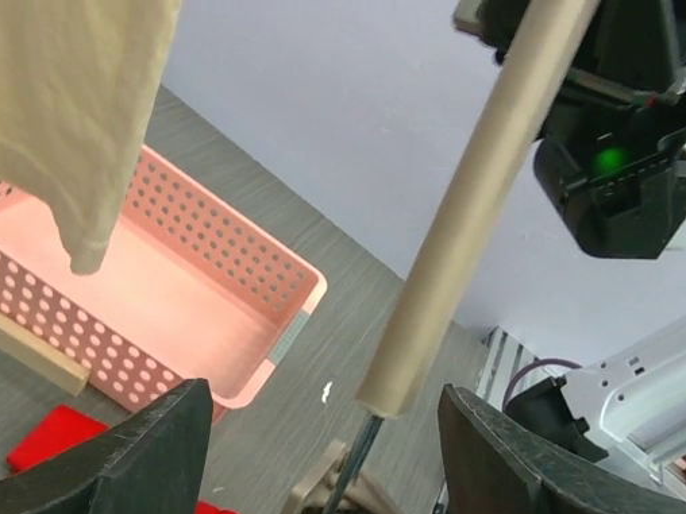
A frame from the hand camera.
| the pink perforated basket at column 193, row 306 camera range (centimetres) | 57.6 |
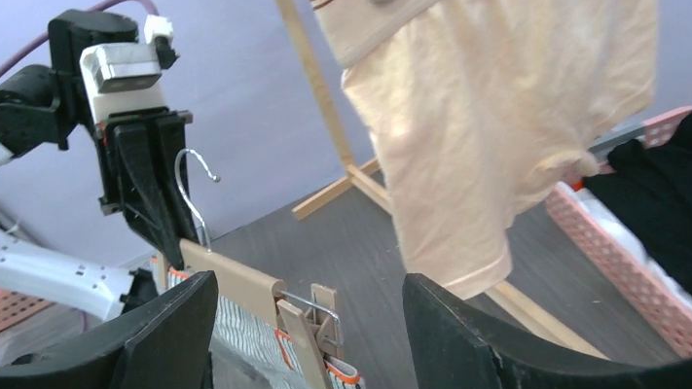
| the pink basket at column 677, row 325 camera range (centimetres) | 38.9 |
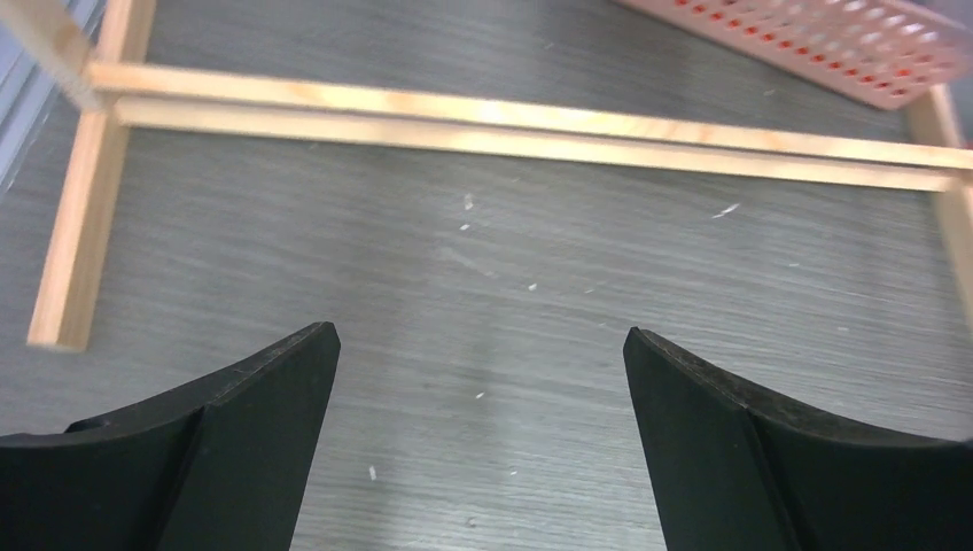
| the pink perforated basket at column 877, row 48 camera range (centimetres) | 36.4 |
